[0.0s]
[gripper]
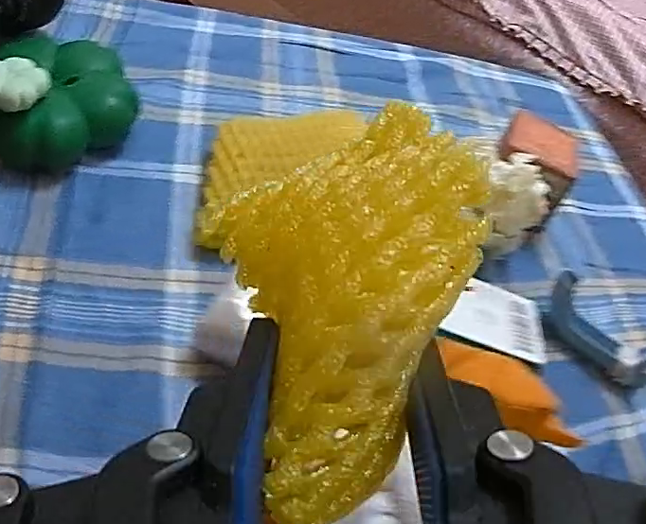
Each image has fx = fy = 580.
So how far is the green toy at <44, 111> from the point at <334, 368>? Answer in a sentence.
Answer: The distance is about 21.2cm.
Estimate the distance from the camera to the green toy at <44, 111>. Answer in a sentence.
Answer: It's 24.2cm away.
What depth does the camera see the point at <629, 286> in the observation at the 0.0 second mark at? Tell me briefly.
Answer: Estimated at 31.5cm.
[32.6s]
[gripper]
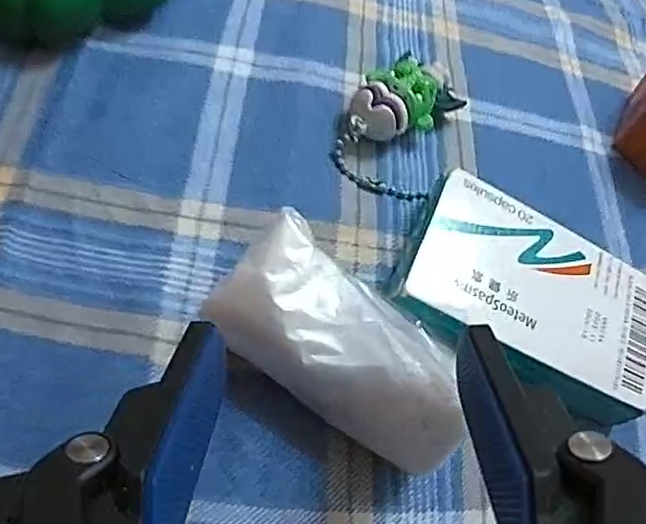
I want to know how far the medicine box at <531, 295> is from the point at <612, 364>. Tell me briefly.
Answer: About 3.4cm, straight-line.
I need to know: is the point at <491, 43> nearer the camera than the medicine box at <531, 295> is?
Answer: no
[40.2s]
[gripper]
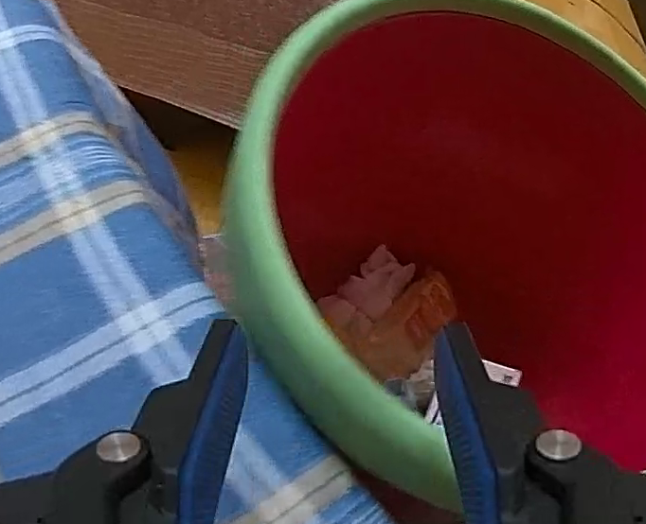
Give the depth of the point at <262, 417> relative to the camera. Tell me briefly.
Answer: About 16.3cm from the camera.
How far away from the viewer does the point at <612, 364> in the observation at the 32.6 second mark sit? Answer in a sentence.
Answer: I'd estimate 15.7cm.
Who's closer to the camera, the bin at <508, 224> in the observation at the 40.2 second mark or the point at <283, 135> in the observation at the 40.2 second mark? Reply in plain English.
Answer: Should be the point at <283, 135> in the observation at the 40.2 second mark.
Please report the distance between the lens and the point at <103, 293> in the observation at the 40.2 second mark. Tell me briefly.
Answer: About 17.1cm.
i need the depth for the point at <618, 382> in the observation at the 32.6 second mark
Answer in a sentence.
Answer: The point at <618, 382> in the observation at the 32.6 second mark sits about 15.5cm away.
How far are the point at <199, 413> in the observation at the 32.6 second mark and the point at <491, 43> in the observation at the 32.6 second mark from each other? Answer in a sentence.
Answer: I'd say 20.9cm.
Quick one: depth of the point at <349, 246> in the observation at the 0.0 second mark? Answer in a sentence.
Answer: That's 11.5cm.
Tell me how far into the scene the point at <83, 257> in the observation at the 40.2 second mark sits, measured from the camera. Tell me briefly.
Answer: 17.5cm.
